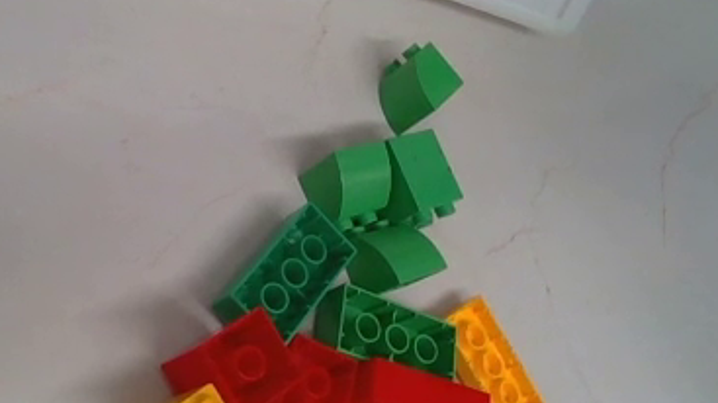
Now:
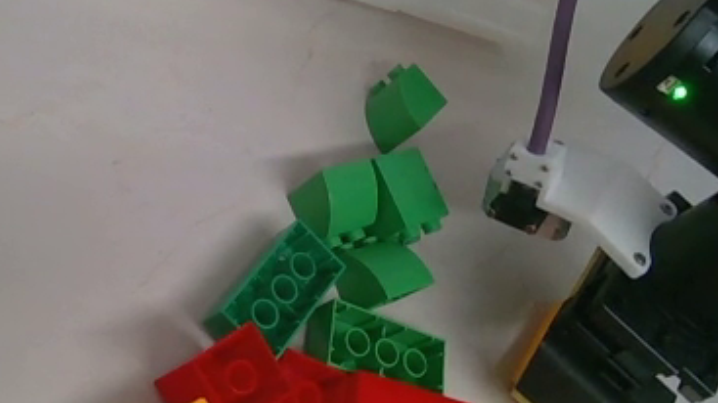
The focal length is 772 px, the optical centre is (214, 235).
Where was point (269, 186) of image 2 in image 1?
[280, 167]
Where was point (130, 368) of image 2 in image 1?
[136, 352]
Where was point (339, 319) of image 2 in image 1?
[350, 304]
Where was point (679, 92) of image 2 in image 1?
moved
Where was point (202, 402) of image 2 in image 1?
[210, 387]
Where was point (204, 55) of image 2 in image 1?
[215, 32]
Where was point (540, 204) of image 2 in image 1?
moved
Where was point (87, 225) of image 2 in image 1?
[94, 206]
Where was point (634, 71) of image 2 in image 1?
moved
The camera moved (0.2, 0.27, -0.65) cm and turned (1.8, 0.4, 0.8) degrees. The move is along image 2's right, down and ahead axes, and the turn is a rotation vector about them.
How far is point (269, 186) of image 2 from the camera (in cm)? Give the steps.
In image 1: (280, 167)
Lens distortion: small
Corrected for the turn = (280, 167) rotated by (-1.8, -0.4, -0.8) degrees = (274, 191)
Shift in x = 274 - 269 = 5 px, too small to triangulate
Depth by eye ≈ 37.5 cm
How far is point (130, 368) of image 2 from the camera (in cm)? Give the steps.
In image 1: (136, 352)
Lens distortion: small
Corrected for the turn = (136, 352) rotated by (-1.8, -0.4, -0.8) degrees = (132, 378)
Shift in y = 378 - 368 = 10 px
Pixels from centre = 378 - 235 = 143 px
Depth = (focal length * move down - pixels from centre * move ahead) / shift = (772 * 0.27 - 143 * (-0.65)) / 10 = (208.44 - (-92.95)) / 10 = 301.39 / 10 = 30.1 cm
